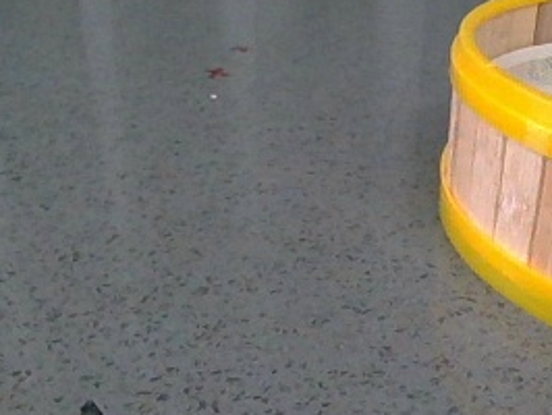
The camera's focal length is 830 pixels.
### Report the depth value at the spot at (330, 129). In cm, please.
About 40.1 centimetres

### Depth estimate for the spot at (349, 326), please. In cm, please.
About 25.0 centimetres

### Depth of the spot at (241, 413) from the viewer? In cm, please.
About 21.4 centimetres

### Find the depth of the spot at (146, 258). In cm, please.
About 29.1 centimetres

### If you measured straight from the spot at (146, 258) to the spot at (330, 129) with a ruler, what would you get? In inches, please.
About 5.6 inches

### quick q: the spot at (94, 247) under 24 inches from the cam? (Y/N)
Y

